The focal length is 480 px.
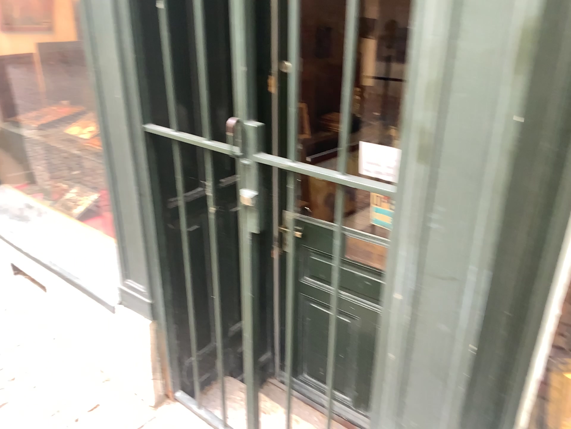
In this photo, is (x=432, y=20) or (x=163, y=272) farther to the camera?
(x=163, y=272)

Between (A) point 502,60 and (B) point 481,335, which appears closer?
(A) point 502,60

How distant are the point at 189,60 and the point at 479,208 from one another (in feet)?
2.90

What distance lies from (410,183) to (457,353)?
364mm

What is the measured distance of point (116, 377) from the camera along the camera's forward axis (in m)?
1.89

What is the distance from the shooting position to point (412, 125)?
2.76 feet

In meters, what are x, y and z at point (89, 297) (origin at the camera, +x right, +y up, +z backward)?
(-0.75, -0.32, -1.86)

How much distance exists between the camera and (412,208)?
901mm

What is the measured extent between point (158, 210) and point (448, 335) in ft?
3.32

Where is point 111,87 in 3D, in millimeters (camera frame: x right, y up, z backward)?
(-496, 374, -1394)

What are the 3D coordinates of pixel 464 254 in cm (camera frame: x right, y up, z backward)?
(34, -7, -88)

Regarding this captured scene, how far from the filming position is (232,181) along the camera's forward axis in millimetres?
1848

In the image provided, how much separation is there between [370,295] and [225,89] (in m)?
1.08

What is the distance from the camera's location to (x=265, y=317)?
91.1 inches

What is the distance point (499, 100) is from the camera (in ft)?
2.48

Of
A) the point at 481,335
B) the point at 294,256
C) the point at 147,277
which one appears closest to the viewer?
the point at 481,335

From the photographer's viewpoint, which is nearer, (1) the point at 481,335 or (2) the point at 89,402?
(1) the point at 481,335

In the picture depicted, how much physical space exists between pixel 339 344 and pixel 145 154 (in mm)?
1199

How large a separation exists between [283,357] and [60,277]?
1118mm

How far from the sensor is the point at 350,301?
197 cm

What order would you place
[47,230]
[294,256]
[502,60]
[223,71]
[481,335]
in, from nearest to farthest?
[502,60]
[481,335]
[223,71]
[294,256]
[47,230]

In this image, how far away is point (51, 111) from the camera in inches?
107

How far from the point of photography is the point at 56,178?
9.58 feet
